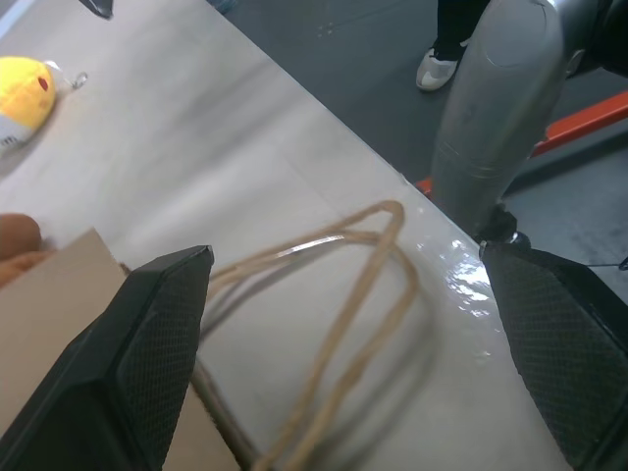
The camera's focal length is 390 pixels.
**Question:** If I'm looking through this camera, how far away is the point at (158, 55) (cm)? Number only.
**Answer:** 29

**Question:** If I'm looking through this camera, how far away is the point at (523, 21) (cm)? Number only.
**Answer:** 28

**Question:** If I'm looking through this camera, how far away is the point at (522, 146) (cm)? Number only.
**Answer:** 35

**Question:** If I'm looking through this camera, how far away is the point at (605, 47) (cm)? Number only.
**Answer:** 28

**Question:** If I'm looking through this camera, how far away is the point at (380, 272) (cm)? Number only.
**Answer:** 14

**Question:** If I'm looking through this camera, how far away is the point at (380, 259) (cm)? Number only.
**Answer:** 14

